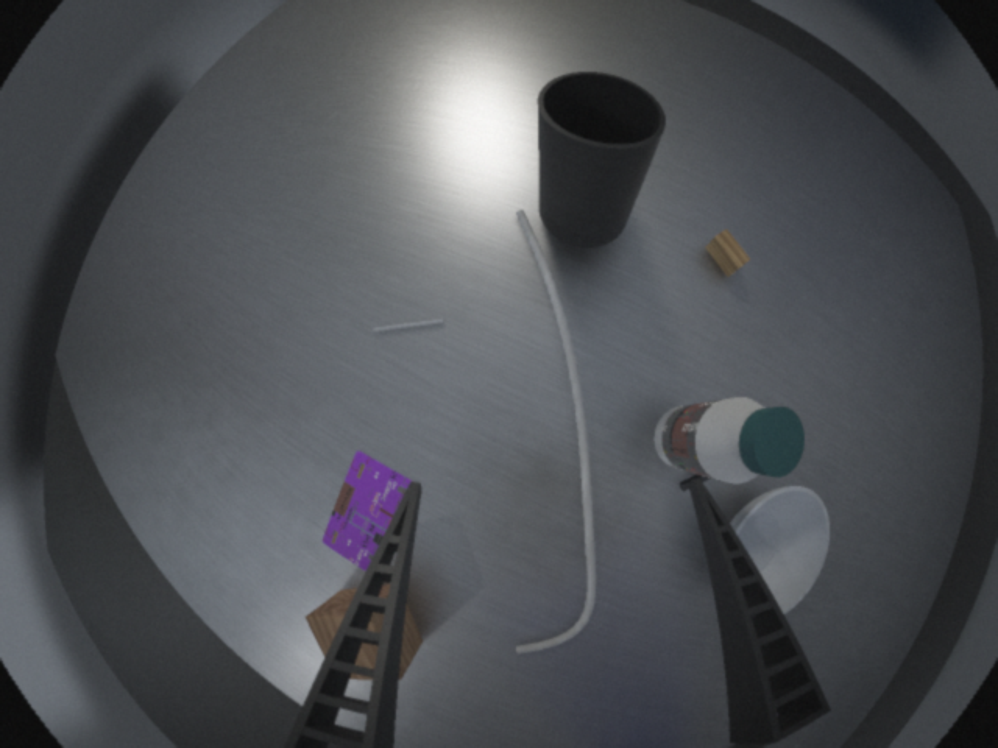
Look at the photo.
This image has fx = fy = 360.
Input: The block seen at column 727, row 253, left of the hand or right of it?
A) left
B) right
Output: B) right
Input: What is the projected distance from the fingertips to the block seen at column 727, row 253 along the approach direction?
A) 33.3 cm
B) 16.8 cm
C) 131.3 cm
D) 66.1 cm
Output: B) 16.8 cm
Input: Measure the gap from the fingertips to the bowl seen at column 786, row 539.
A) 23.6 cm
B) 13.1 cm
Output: A) 23.6 cm
